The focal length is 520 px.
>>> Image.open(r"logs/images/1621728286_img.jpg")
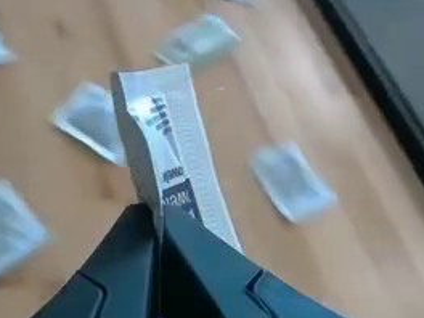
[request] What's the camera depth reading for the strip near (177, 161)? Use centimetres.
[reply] Approximately 12.4 cm.
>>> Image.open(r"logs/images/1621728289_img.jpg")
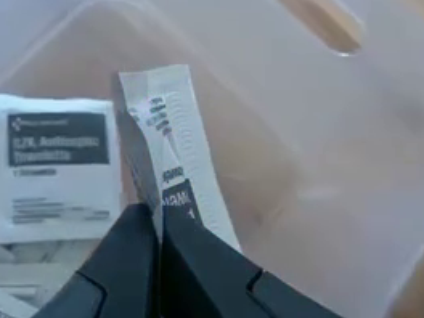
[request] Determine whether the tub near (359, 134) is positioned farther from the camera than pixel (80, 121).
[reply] Yes.
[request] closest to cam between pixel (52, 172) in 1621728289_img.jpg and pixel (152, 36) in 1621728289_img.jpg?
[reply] Pixel (52, 172) in 1621728289_img.jpg.
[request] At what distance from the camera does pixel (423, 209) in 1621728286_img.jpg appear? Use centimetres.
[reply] Approximately 46.4 cm.
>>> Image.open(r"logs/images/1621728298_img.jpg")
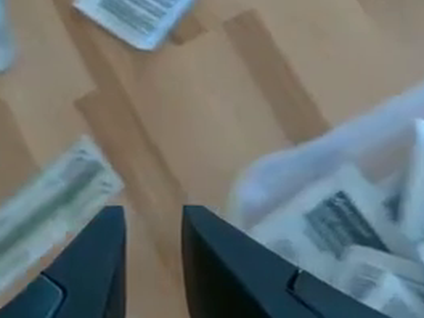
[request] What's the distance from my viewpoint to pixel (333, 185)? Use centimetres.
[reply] Approximately 24.0 cm.
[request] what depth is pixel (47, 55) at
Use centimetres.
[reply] Approximately 25.4 cm.
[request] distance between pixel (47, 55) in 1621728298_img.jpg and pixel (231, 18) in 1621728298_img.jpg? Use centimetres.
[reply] Approximately 9.4 cm.
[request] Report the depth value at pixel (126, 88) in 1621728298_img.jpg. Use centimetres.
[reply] Approximately 25.4 cm.
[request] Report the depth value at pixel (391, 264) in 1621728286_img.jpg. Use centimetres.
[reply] Approximately 41.7 cm.
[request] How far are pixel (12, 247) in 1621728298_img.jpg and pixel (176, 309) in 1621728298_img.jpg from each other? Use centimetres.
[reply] Approximately 8.1 cm.
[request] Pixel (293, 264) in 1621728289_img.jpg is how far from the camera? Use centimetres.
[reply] Approximately 22.0 cm.
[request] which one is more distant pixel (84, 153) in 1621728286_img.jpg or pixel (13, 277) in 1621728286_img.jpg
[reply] Pixel (84, 153) in 1621728286_img.jpg.
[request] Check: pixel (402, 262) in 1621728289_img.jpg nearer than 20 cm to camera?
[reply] No.
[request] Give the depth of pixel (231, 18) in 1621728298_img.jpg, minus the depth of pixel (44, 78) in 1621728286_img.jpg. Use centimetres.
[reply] -10.5 cm.
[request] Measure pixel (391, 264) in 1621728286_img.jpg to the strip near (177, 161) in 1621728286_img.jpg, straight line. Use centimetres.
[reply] Approximately 33.3 cm.
